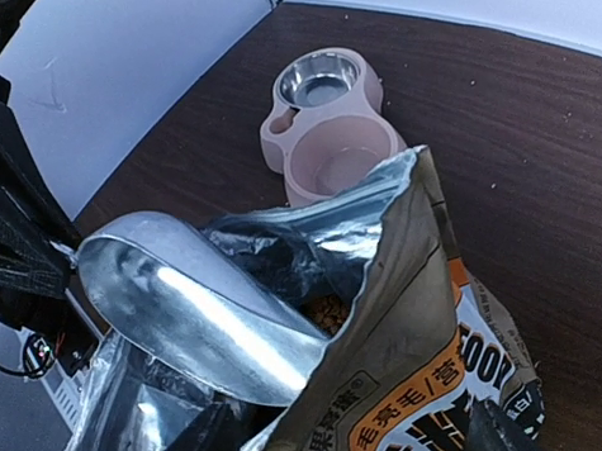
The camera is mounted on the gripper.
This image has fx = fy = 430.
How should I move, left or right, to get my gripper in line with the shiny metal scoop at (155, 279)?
Left.

